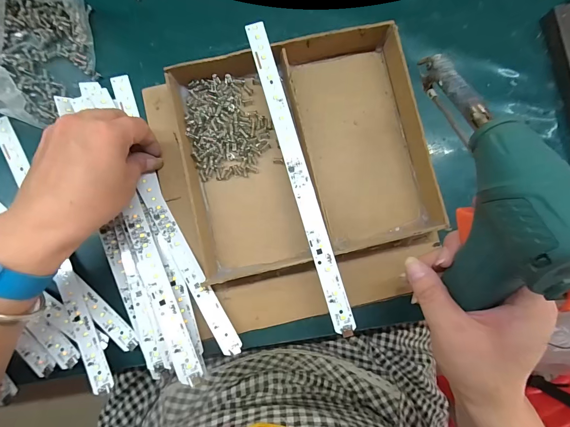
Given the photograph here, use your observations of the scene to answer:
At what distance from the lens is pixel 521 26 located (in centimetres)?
33.5

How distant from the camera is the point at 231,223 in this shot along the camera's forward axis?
303mm

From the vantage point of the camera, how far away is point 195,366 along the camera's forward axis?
9.66 inches

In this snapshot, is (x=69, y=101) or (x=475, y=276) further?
(x=69, y=101)

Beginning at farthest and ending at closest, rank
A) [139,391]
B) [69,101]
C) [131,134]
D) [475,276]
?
[139,391]
[69,101]
[131,134]
[475,276]

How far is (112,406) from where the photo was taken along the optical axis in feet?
1.179

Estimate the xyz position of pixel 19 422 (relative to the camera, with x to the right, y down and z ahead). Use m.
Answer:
(-0.896, 0.706, 1.034)

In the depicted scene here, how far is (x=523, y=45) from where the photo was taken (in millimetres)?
332

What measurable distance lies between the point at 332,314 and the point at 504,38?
348 millimetres

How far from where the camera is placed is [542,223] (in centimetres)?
13.7

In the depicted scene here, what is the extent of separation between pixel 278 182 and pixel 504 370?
8.87 inches

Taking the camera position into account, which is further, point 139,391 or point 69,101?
point 139,391

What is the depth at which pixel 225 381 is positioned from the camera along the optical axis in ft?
1.035

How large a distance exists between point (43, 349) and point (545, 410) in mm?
837

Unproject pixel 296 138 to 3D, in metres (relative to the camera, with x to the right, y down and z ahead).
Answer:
(0.011, -0.068, 0.276)

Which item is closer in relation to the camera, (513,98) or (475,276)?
(475,276)

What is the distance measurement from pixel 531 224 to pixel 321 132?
208mm

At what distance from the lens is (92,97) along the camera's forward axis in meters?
0.306

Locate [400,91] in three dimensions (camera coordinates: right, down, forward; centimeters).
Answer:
(12.0, -12.7, 31.7)

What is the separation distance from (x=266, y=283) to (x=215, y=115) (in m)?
0.174

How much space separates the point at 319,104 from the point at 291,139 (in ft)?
0.229

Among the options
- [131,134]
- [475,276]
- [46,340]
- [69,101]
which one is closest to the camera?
[475,276]

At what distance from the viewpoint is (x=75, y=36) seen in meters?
0.318
